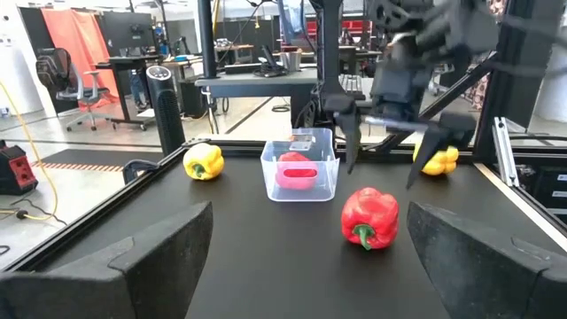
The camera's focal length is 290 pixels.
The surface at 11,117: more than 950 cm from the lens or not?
No

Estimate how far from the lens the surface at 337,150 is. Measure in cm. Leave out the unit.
69.3

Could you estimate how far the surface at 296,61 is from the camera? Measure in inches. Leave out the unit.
45.6

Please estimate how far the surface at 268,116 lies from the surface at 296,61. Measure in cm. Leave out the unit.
293.9

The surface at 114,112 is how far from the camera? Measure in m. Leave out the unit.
4.542

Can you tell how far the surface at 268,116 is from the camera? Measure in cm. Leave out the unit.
407.2

